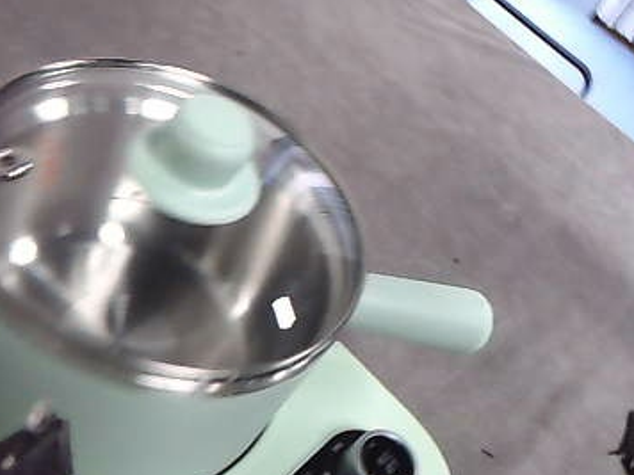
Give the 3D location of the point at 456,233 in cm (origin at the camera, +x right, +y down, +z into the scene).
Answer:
(10.8, -0.3, 61.9)

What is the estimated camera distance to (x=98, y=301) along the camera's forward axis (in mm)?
271

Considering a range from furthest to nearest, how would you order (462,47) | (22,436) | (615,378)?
1. (462,47)
2. (615,378)
3. (22,436)

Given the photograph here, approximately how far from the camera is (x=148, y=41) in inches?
24.53

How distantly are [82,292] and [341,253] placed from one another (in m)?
0.109

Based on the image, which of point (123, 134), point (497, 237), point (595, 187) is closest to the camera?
point (123, 134)

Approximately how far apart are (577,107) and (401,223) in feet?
1.199

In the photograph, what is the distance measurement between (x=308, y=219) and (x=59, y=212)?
0.101 meters

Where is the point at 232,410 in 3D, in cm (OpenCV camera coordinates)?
(-3.0, 6.1, 28.7)

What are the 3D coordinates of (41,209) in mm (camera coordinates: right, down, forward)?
(-95, -10, 284)

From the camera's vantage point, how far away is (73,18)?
60.3cm

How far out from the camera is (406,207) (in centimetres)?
61.6

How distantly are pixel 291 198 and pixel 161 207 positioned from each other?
0.068m

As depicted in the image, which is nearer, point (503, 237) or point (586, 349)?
point (586, 349)

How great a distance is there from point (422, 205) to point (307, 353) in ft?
1.154

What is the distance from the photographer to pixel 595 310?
62.8cm

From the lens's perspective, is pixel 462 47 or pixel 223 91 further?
pixel 462 47

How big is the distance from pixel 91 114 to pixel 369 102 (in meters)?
0.408

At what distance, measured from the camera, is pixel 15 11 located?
58.1 cm

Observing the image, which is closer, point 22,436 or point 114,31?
point 22,436

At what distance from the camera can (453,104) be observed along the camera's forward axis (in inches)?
29.68

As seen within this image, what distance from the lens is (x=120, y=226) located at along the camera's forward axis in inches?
11.42

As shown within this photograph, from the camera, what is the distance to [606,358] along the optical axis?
1.945 feet
